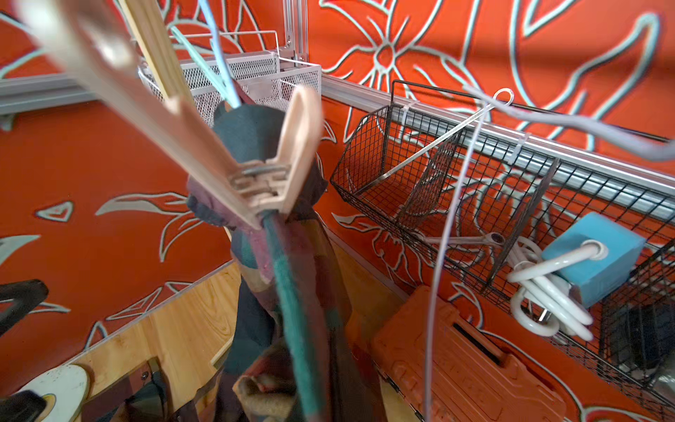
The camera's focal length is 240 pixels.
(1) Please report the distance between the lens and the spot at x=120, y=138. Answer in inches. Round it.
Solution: ~16 in
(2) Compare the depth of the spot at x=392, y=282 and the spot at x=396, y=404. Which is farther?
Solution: The spot at x=392, y=282
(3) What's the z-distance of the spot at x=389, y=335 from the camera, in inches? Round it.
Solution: ~18 in
